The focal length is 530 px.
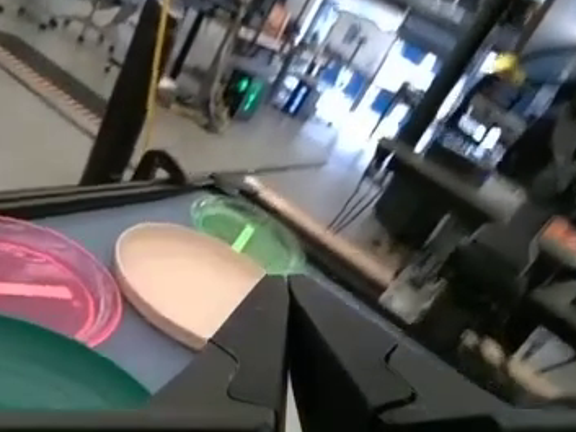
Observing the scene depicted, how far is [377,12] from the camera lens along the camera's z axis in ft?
14.810

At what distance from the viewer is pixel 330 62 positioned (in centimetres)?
464.4

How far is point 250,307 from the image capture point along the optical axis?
0.088 meters

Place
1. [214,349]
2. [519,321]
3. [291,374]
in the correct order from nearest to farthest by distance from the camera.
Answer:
[214,349], [291,374], [519,321]

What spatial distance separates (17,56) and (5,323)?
378.9cm

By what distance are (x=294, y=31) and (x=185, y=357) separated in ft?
14.762

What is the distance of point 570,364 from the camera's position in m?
0.857

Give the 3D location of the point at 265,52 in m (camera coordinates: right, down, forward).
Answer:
(-0.207, -1.392, 4.505)

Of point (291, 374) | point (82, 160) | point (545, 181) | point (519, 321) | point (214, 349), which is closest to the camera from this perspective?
point (214, 349)

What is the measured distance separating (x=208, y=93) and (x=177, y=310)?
4025 millimetres

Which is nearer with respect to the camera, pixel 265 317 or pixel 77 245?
pixel 265 317

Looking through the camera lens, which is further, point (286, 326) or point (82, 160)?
point (82, 160)

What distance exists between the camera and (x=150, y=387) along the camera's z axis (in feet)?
1.199

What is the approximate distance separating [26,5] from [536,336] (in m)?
4.801

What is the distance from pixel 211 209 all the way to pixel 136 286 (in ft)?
0.775

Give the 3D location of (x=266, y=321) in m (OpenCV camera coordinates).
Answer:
(-0.003, 0.016, 0.081)

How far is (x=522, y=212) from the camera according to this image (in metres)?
0.709

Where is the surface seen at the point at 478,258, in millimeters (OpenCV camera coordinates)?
(223, 50, 651)

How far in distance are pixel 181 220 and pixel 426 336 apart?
334mm

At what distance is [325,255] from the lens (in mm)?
749

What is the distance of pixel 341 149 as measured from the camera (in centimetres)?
482.2

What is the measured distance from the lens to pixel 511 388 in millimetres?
657

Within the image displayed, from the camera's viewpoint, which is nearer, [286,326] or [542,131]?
[286,326]
